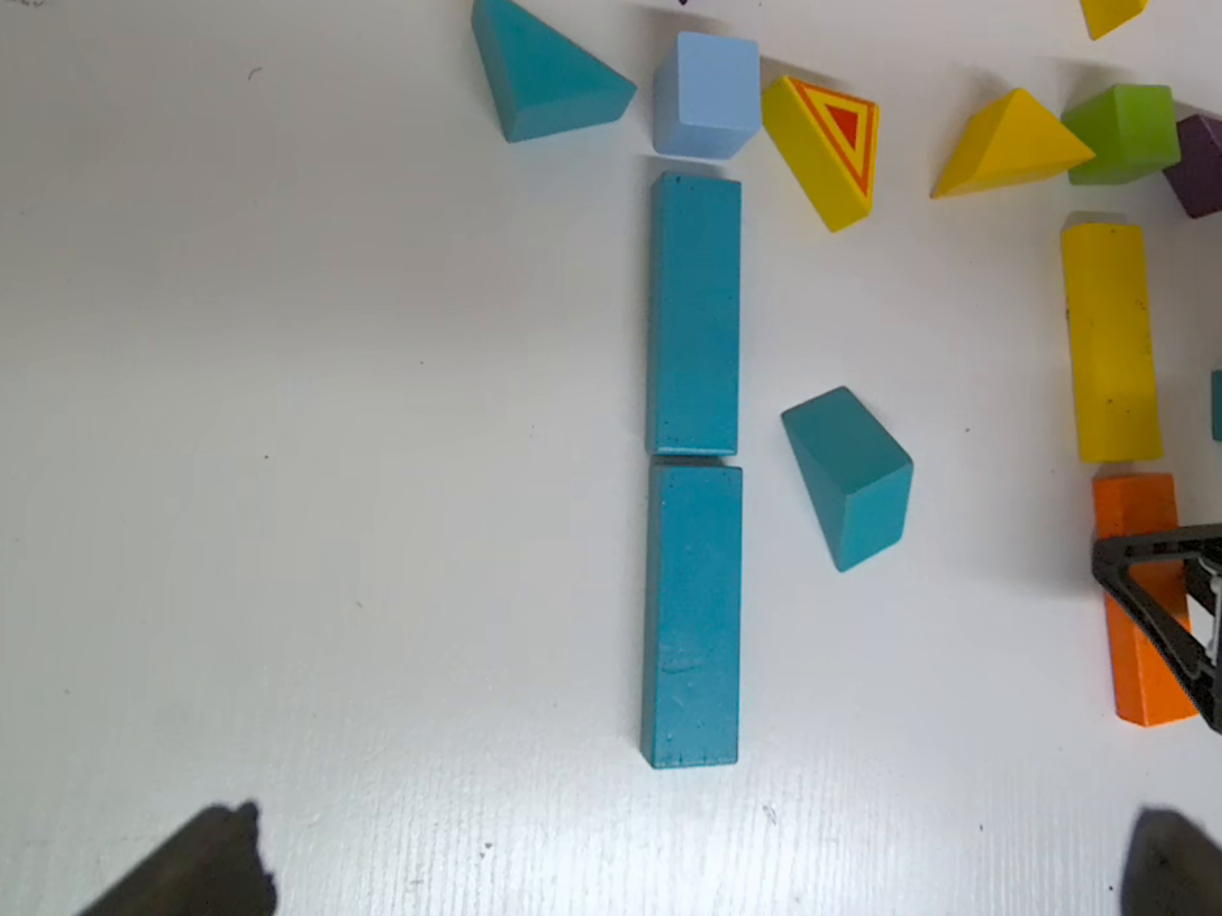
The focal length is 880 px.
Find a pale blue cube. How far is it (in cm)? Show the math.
Pixel: (705, 97)
Edges: (655, 95), (760, 100)
Apparent size = sqrt((760 - 655)^2 + (100 - 95)^2) = 105 px
Actual size ≈ 3.5 cm
Depth = focal length * actual size / apparent size = 880 * 3.5 / 105 = 29.3 cm
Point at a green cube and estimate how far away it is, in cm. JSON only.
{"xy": [1123, 130], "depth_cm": 34.4}
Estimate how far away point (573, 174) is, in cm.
30.1
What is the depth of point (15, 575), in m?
0.239
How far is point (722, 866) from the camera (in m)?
0.291
